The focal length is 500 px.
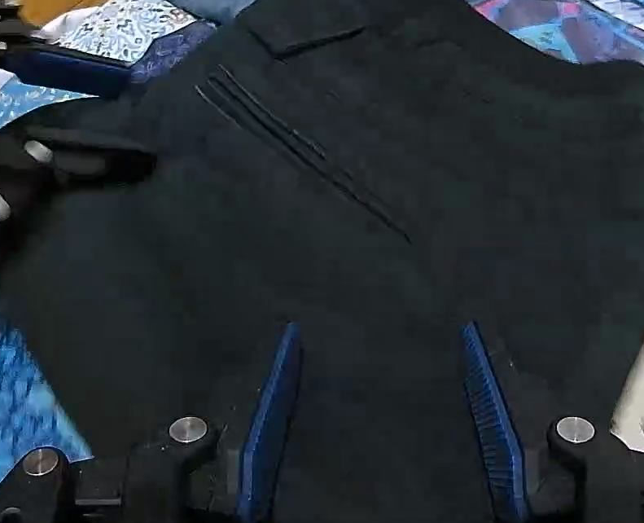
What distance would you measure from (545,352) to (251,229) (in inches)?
3.88

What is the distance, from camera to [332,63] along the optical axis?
0.626ft

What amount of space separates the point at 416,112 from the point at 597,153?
72 mm

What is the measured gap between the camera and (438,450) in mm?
123

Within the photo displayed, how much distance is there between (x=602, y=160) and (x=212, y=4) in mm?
371

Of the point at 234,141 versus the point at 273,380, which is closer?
the point at 273,380

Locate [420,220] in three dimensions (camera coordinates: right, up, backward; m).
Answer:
(0.031, 0.013, -0.158)

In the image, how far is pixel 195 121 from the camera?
0.598 feet

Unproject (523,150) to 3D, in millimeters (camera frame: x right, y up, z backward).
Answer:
(74, 40, -170)

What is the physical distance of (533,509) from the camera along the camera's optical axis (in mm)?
61

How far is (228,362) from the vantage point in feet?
0.444

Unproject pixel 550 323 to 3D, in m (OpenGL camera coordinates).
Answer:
(0.069, -0.020, -0.140)

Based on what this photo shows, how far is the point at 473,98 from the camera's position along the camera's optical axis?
0.184 meters

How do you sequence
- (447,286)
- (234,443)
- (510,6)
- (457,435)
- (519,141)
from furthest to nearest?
(510,6)
(519,141)
(447,286)
(457,435)
(234,443)

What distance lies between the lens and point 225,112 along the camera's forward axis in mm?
181

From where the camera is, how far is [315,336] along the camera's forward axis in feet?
0.465

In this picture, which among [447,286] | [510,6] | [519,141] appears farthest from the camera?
[510,6]

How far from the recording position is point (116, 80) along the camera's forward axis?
0.199 metres

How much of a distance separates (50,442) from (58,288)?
4.7cm

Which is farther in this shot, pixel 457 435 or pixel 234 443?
pixel 457 435

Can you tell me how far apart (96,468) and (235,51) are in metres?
0.169

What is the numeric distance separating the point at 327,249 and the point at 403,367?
4.3cm

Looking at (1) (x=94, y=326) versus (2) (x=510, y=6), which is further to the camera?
(2) (x=510, y=6)
